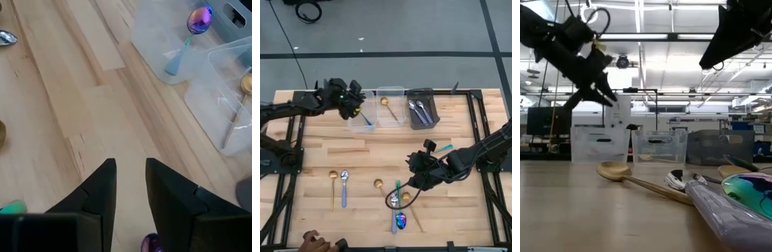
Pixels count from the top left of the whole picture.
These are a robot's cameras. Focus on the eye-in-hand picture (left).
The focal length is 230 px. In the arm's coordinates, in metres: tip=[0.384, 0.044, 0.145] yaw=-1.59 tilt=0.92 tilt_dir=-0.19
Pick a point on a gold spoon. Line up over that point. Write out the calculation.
Gold spoon: pixel (250, 83)
Where the gripper would land: (89, 219)
Error right in the image ≈ 0.269 m
Error up in the image ≈ 0.230 m
Image right, in the arm's axes = (cos(yaw), sin(yaw)) = (cos(-1.59), sin(-1.59)) = (-0.019, -1.000)
Image up, in the arm's axes = (-sin(yaw), cos(yaw)) = (1.000, -0.019)
Move = error right × image right + error up × image up = 0.269 × (-0.019, -1.000) + 0.230 × (1.000, -0.019) = (0.225, -0.273) m
Goal = tip + move = (0.384, 0.044) + (0.225, -0.273) = (0.609, -0.229) m
Distance to move = √(0.225² + (-0.273)²) = 0.354 m
Lined up before the move (within 0.02 m)? 0.354 ≥ 0.02, so no
